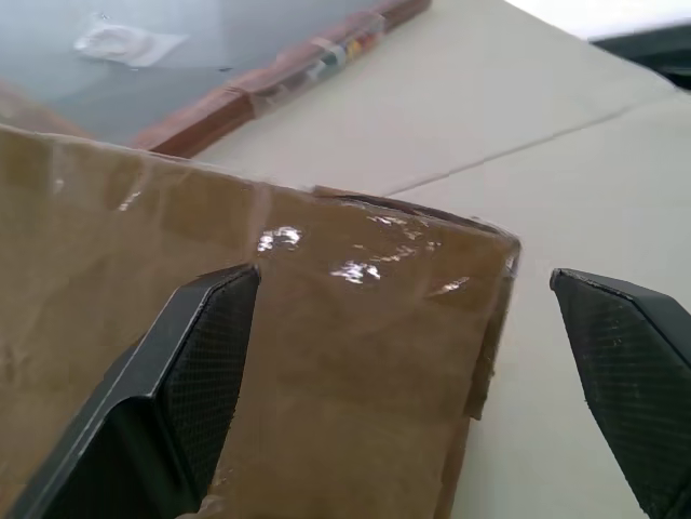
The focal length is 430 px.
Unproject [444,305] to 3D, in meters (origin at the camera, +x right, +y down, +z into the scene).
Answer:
(0.027, 0.012, 0.110)

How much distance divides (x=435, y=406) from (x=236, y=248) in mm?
68

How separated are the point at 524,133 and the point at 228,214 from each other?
0.643ft

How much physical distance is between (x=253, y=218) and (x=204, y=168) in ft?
0.075

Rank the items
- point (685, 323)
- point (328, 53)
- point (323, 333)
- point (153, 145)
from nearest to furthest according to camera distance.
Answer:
1. point (685, 323)
2. point (323, 333)
3. point (153, 145)
4. point (328, 53)

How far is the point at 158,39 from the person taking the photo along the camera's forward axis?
0.291 metres

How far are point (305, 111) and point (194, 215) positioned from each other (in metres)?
0.164

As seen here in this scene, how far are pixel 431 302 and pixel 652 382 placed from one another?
2.03 inches

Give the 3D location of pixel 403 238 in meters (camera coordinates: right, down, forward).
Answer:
(0.017, -0.006, 0.115)

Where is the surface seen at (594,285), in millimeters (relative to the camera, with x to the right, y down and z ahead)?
(52, 5, 86)

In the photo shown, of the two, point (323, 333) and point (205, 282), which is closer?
point (205, 282)

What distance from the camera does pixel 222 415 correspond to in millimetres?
79

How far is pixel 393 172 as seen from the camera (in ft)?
0.735

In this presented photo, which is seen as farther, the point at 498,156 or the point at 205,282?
the point at 498,156

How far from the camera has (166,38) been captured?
0.291 m

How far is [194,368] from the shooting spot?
0.067 meters

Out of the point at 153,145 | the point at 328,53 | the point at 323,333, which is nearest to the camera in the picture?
the point at 323,333

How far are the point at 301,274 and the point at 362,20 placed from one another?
271mm

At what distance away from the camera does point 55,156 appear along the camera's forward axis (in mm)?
127

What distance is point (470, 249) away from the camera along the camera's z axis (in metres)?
0.115

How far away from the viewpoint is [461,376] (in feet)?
0.362

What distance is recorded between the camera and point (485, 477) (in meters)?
0.108

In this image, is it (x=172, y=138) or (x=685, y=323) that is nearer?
(x=685, y=323)
